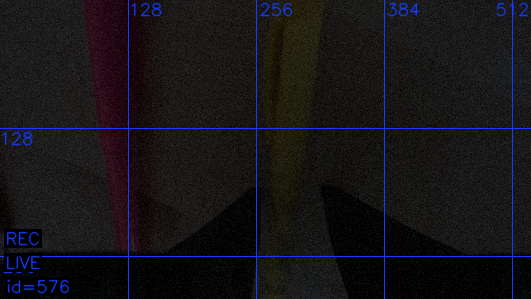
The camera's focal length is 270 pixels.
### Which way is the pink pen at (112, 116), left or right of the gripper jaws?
left

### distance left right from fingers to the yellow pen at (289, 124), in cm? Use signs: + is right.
-0.3

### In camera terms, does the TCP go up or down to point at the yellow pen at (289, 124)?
up

